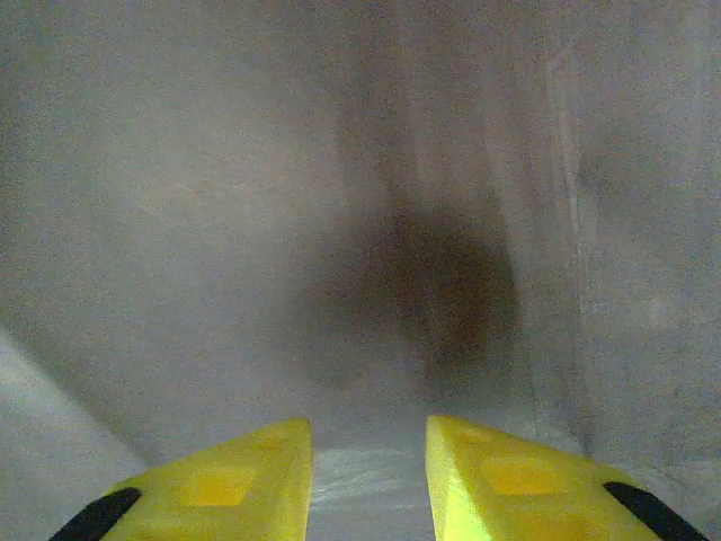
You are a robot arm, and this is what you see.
1. Given pixel [551, 203] and pixel [263, 366], return the one closer to the camera.
pixel [551, 203]
2. What's the straight distance from pixel [263, 366] over to pixel [343, 378]? Use mm.
20
3. What is the distance between the camera and pixel [471, 156]? Use mm.
82
4. camera to pixel [343, 378] distance pls
Use mm.
106
